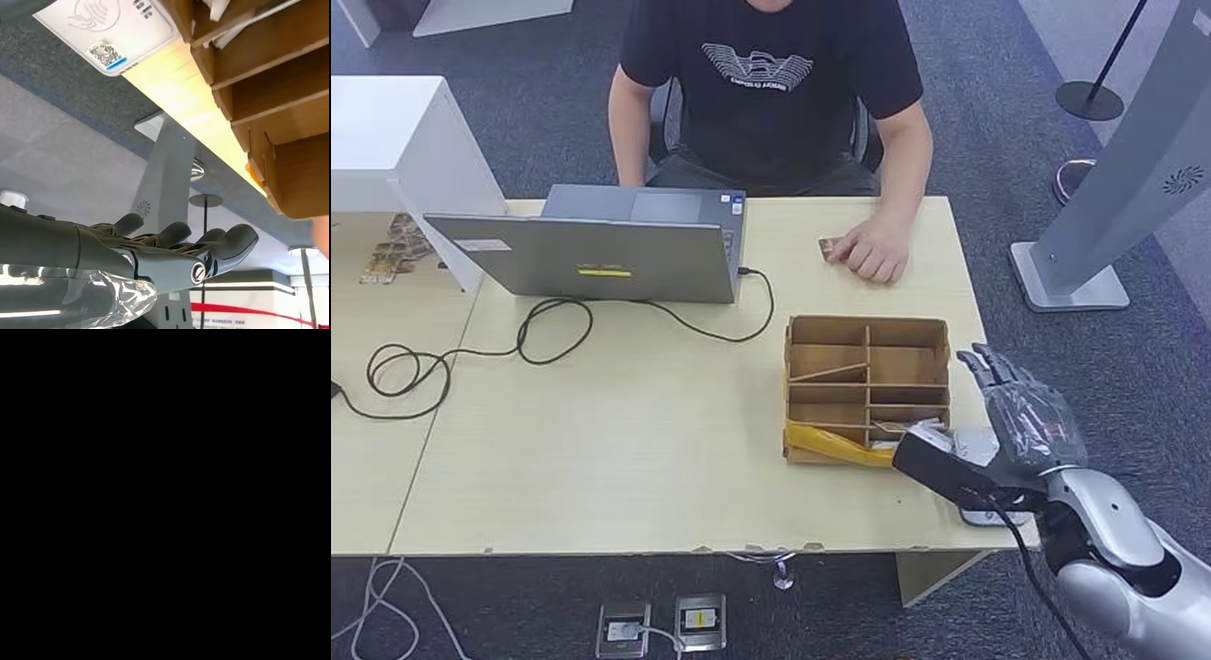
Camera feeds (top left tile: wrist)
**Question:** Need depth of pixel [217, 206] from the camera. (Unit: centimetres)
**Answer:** 257.4 centimetres

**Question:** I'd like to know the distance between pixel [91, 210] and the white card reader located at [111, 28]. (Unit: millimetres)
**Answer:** 2797 millimetres

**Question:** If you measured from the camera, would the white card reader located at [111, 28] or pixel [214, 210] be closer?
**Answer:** The white card reader located at [111, 28]

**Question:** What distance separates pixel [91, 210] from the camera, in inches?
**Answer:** 112.8 inches

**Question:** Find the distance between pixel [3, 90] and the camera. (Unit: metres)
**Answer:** 1.433 metres

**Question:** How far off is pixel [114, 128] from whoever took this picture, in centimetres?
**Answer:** 166.1 centimetres

